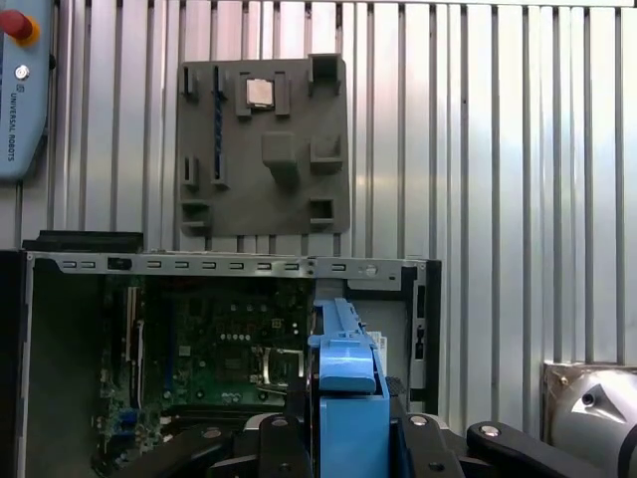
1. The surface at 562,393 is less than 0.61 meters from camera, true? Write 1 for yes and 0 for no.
1
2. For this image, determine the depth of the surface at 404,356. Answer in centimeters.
32.9 centimeters
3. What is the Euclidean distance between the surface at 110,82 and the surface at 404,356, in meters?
0.477 meters
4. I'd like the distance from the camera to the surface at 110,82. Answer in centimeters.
49.6 centimeters
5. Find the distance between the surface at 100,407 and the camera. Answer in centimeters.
45.9 centimeters
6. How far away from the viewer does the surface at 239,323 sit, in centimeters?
46.7 centimeters
